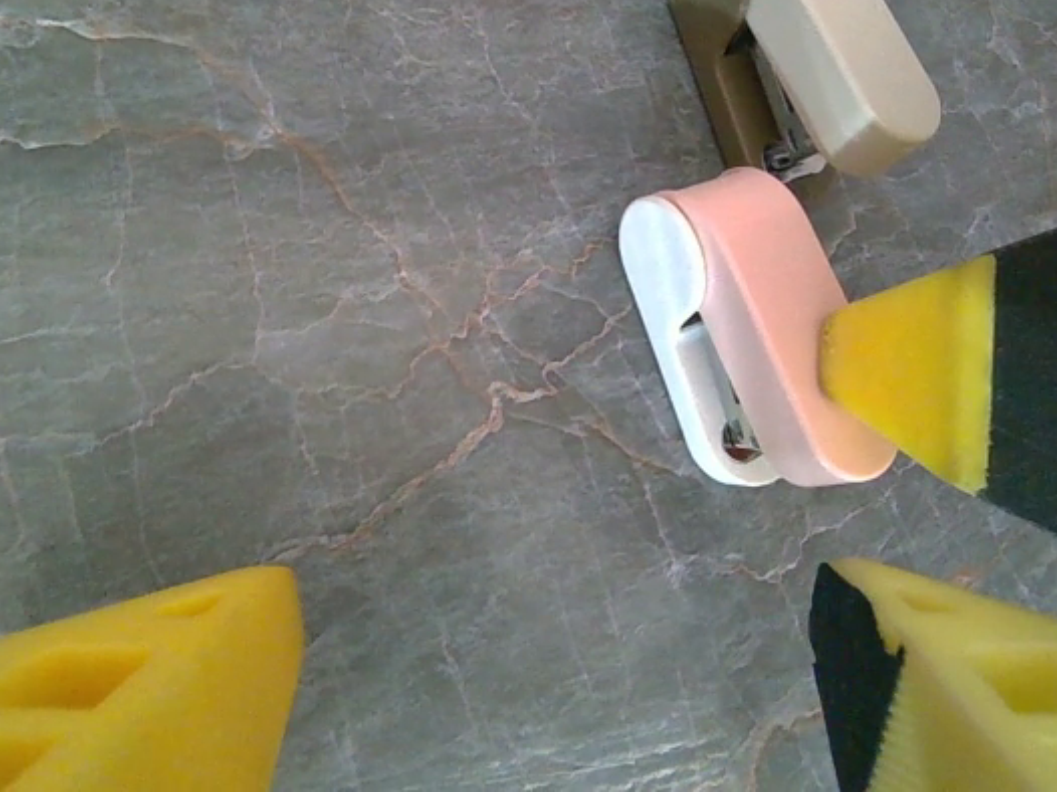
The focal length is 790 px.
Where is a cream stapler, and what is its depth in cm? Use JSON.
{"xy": [810, 77], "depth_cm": 15.8}
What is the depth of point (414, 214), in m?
0.15
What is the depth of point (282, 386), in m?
0.14
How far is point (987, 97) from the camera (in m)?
0.23
